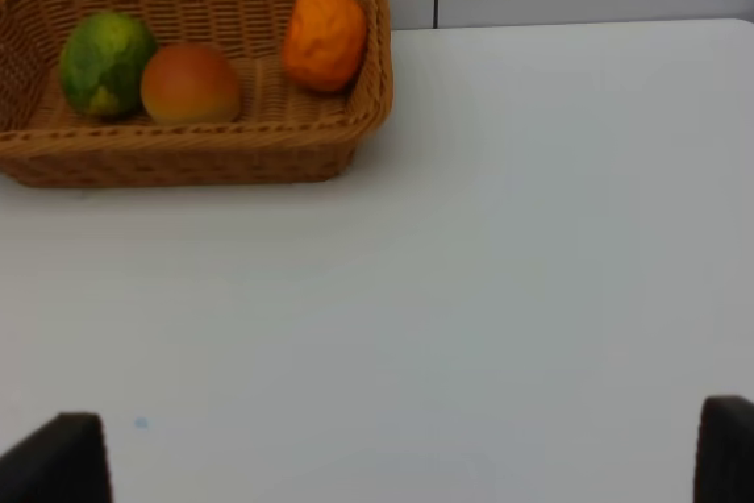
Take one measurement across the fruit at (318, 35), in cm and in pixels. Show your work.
True span ≈ 5.5 cm
Edges: (288, 27), (364, 48)
Span in pixels = √((364 - 288)² + (48 - 27)²) = 79 px
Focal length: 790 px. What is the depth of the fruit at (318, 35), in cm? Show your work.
Depth = focal length · true span / span in pixels = 790 · 5.5 / 79 = 55.0 cm
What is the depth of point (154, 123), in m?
0.573
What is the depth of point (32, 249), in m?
0.522
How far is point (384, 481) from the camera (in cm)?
39.7
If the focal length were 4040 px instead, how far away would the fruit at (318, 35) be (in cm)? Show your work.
Depth = focal length · true span / span in pixels = 4040 · 5.5 / 79 = 281.3 cm
